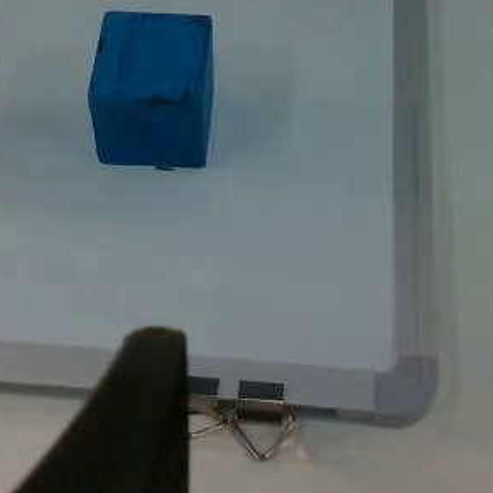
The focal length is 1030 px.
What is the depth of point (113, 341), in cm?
40.8
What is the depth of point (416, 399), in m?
0.39
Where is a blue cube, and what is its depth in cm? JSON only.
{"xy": [152, 78], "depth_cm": 42.7}
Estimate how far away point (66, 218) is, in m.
0.45
